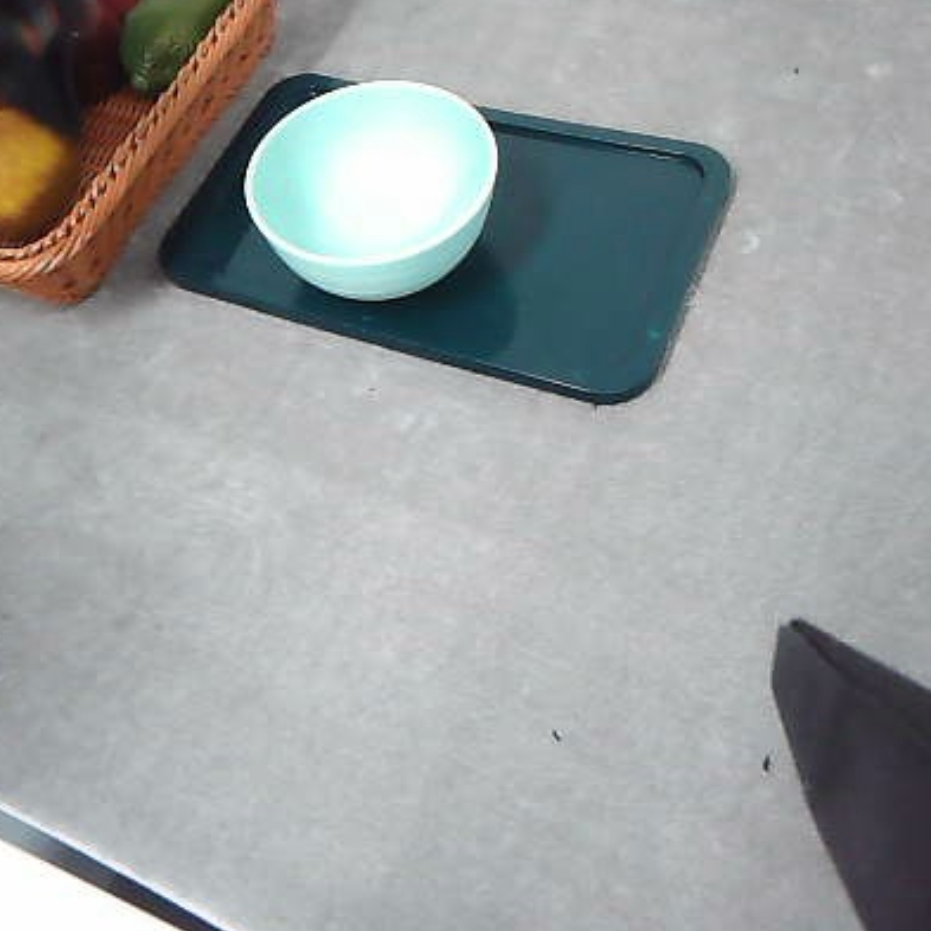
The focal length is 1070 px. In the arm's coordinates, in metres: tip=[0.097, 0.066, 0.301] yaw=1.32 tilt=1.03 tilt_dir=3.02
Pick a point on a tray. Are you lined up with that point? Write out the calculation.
Tray: at (600, 264)
Where the gripper would land, going straight down: below the picture
Gap right in the picture ≈ 0.049 m
Gap up in the picture ≈ 0.316 m
Picture right, in the arm's axes = (cos(yaw), sin(yaw)) = (cos(1.32), sin(1.32)) = (0.248, 0.969)
Picture up, in the arm's axes = (-sin(yaw), cos(yaw)) = (-0.969, 0.248)
Move = gap right × picture right + gap up × picture up = 0.049 × (0.248, 0.969) + 0.316 × (-0.969, 0.248) = (-0.294, 0.126) m
New position = tip + move = (0.097, 0.066) + (-0.294, 0.126) = (-0.197, 0.192) m
Distance to move = √((-0.294)² + 0.126²) = 0.320 m
Lined up (within 0.02 m)? 0.320 ≥ 0.02, so no
